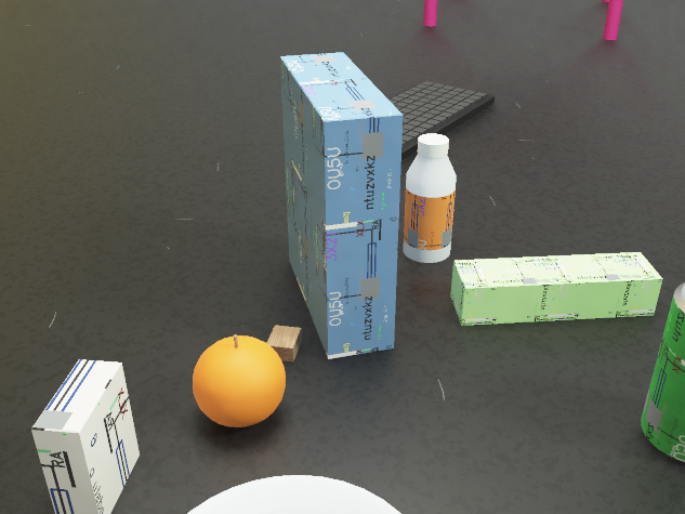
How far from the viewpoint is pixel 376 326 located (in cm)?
62.8

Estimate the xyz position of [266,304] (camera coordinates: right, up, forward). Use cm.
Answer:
(-7.1, -4.4, 70.4)

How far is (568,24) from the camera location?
64.88 inches

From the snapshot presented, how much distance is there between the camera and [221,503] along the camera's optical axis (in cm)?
47.6

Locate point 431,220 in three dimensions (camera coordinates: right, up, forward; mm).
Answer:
(88, 36, 743)

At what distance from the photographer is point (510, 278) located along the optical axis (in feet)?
2.180

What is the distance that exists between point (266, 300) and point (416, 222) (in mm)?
168

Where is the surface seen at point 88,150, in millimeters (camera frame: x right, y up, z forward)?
(-341, 143, 1023)

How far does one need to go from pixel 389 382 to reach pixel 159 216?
1.244 ft

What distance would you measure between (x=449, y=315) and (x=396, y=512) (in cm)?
25.4

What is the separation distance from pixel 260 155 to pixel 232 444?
0.536 m

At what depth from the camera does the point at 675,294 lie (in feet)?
1.641

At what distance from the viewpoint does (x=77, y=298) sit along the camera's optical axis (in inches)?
28.17

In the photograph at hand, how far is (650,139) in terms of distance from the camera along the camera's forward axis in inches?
41.81

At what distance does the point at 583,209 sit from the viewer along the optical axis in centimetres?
87.2

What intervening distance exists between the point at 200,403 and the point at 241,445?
43mm

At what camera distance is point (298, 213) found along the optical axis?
26.82 inches
